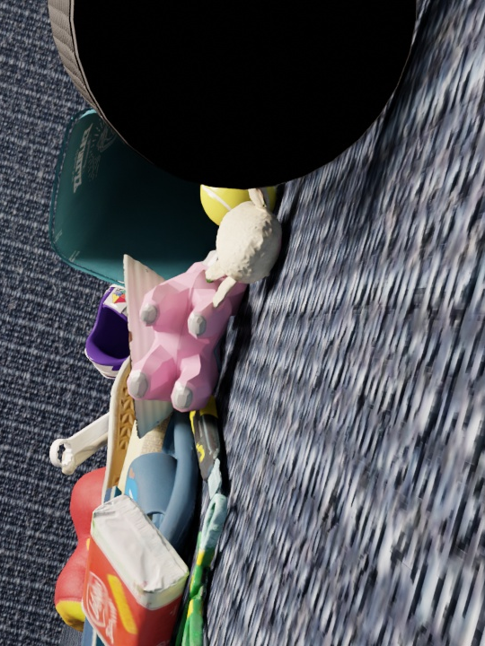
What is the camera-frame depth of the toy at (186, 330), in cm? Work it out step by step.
Edges: (214, 250), (166, 401)
True size across the view ≈ 13.4 cm
Size in pixels = √((214 - 166)² + (401 - 250)²) = 158 px
Focal length ≈ 820 px
Distance from the camera = focal length · true size / size in pixels = 820 · 13.4 / 158 = 69.5 cm
